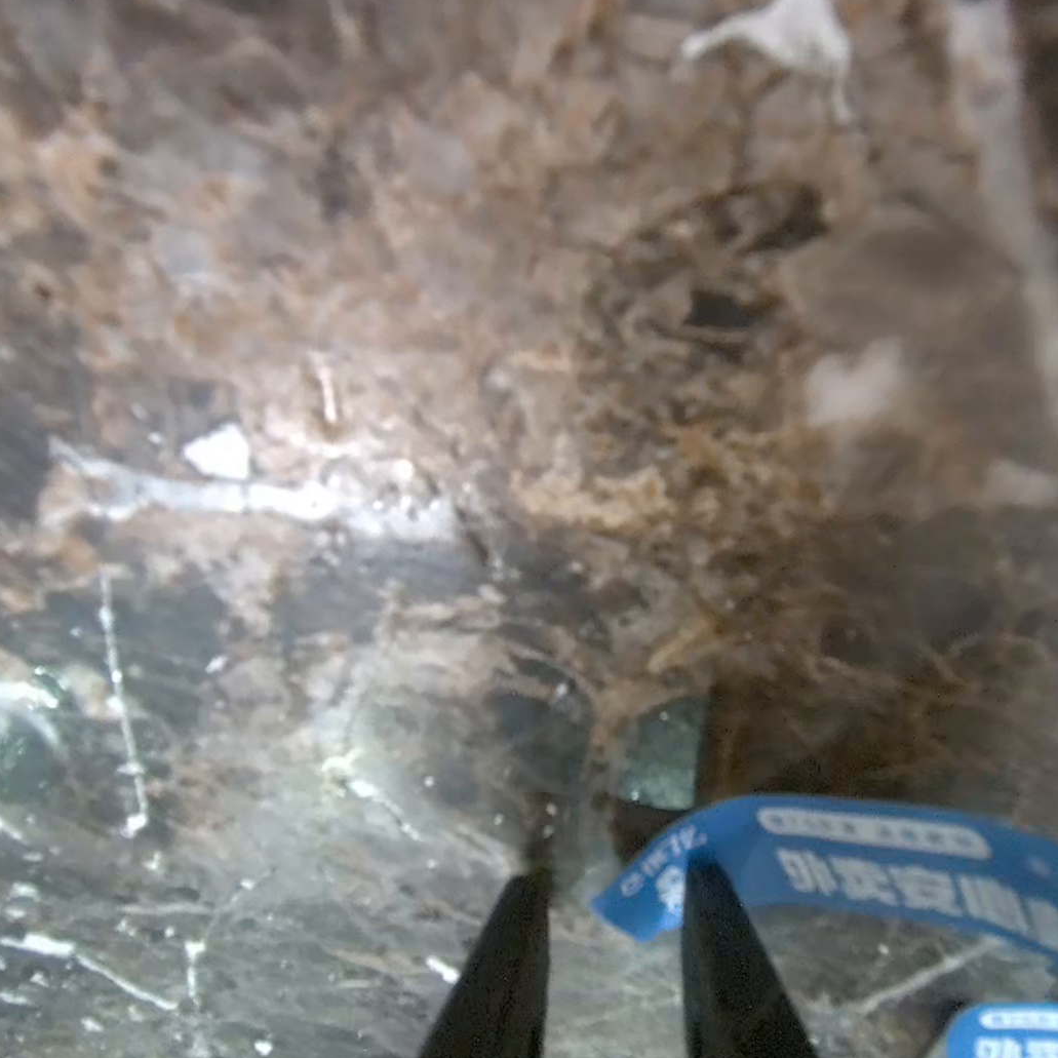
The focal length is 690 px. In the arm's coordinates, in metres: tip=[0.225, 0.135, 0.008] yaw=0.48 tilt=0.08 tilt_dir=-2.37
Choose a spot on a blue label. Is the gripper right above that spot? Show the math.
Blue label: at (1004, 1041)
Going straight down, the gripper lands at: (619, 906)
Gap right in the image ≈ 0.060 m
Gap up in the image ≈ -0.026 m
Image right, in the arm's axes = (cos(yaw), sin(yaw)) = (cos(0.48), sin(0.48)) = (0.887, 0.462)
Image up, in the arm's axes = (-sin(yaw), cos(yaw)) = (-0.462, 0.887)
Move = gap right × image right + gap up × image up = 0.060 × (0.887, 0.462) + (-0.026) × (-0.462, 0.887) = (0.065, 0.005) m
New position = tip + move = (0.225, 0.135) + (0.065, 0.005) = (0.290, 0.140) m
Length of the move = √(0.065² + 0.005²) = 0.065 m
Lined up (within 0.02 m)? 0.065 ≥ 0.02, so no
